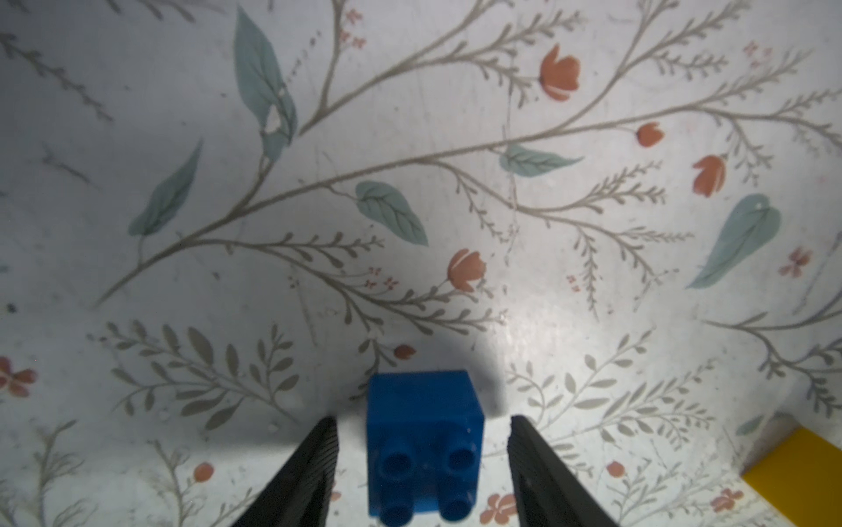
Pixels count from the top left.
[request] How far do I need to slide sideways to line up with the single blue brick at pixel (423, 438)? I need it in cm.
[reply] 0.1 centimeters to the right.
